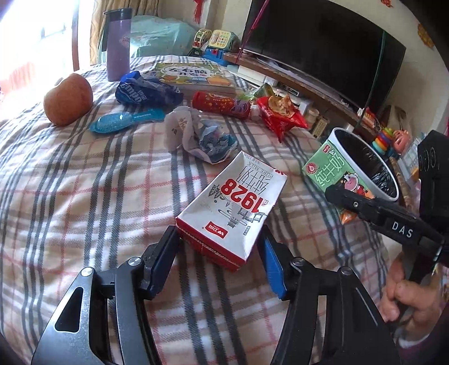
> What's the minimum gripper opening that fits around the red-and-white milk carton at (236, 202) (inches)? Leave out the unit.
1.7
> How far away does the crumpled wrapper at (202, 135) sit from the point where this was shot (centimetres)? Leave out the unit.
15.8
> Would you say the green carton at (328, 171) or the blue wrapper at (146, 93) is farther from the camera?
blue wrapper
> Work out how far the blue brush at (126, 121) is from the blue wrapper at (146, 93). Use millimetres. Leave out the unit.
56
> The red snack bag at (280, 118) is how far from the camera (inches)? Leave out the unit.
8.5
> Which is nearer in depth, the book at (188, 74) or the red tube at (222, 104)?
red tube
